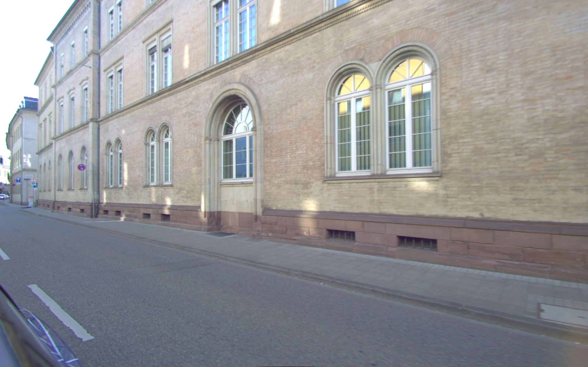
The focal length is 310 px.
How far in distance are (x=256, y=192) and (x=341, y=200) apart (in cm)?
302

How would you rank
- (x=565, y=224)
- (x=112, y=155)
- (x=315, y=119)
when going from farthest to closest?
(x=112, y=155) → (x=315, y=119) → (x=565, y=224)

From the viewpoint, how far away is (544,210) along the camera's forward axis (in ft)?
16.7

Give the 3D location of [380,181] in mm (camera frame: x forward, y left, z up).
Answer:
(6966, -2072, 26)

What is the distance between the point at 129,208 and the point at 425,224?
14.7 metres

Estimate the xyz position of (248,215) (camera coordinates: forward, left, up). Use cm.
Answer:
(1053, 140, -111)

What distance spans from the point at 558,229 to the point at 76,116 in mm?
25753

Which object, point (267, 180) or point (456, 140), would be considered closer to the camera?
point (456, 140)

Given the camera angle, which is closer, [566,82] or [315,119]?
[566,82]

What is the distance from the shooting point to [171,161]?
1315cm

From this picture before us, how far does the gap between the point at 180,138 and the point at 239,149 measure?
331cm

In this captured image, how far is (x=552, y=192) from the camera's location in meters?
5.03

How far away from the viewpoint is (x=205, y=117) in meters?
11.4

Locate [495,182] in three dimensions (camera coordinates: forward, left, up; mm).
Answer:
(5544, -3740, -7)

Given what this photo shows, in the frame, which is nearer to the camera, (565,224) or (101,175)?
(565,224)

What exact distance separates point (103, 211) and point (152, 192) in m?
6.43

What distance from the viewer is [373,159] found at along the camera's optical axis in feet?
23.3

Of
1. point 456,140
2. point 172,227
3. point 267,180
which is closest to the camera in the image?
point 456,140

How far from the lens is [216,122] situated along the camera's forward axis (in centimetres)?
1145

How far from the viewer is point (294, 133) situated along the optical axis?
864 cm

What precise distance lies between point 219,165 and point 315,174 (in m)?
4.77

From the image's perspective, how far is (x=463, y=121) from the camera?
19.3ft

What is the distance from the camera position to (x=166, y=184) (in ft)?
44.1
